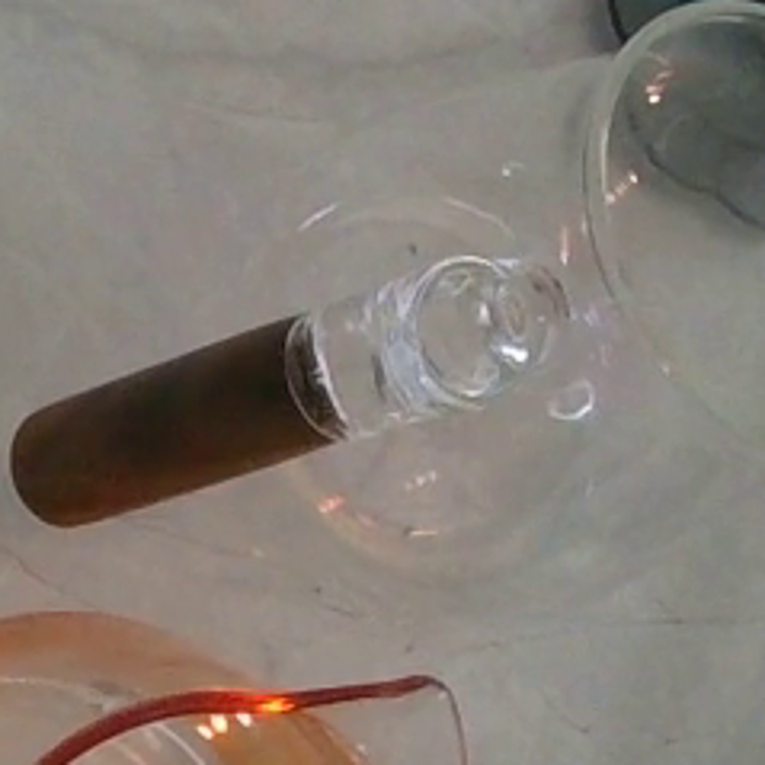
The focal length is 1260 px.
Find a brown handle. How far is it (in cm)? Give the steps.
Position in the image: (203, 420)
Edge pixels: (146, 370), (189, 491)
Apparent size = sqrt((189 - 146)^2 + (491 - 370)^2) = 128 px
True size: about 2.0 cm
Depth = focal length * true size / apparent size = 1260 * 2.0 / 128 = 19.7 cm
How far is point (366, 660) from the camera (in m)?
0.272
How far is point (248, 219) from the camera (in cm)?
28.4
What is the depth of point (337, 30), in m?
0.305
